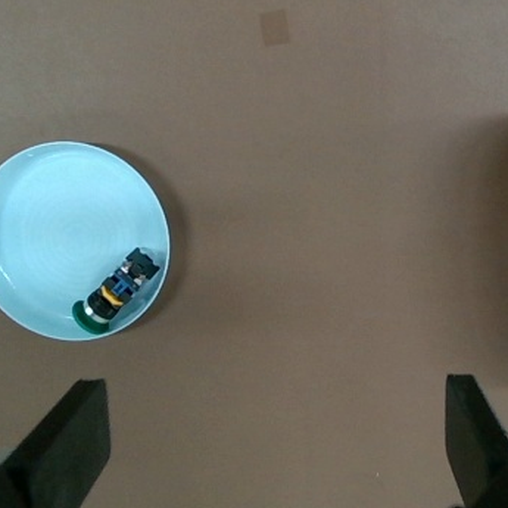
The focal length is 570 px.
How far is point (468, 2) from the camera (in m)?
0.500
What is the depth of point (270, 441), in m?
0.556
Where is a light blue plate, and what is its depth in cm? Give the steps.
Position in the image: (65, 209)
Opposite edges: (69, 143), (69, 339)
Size in the image = 339 - 143 = 196 px
True size ≈ 18.4 cm
Depth = focal length · true size / size in the image = 570 · 18.4 / 196 = 53.5 cm
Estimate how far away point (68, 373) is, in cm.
55.7
